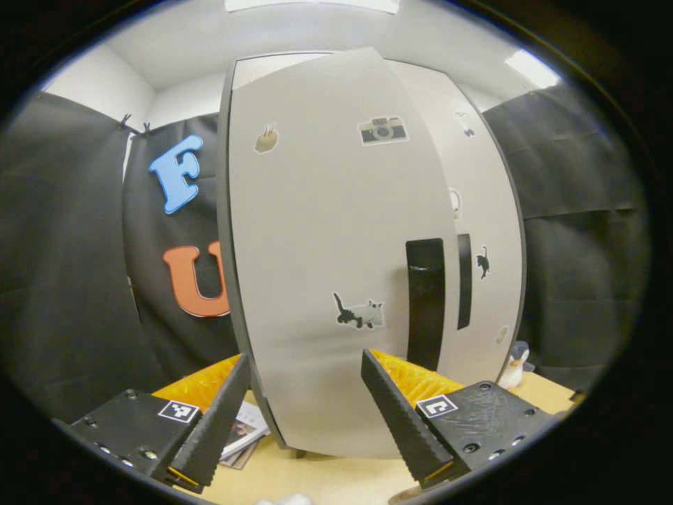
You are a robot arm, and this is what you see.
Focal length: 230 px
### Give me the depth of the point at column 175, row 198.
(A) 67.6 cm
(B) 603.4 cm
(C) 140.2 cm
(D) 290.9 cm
(A)

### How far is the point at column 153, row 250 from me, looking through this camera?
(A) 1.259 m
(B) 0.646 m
(B)

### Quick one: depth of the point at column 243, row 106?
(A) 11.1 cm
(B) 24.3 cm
(B)

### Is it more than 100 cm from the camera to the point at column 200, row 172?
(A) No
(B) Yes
(A)

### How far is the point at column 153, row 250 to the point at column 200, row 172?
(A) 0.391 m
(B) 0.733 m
(A)

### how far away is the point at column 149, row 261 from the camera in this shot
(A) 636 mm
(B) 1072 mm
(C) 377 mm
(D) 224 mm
(A)

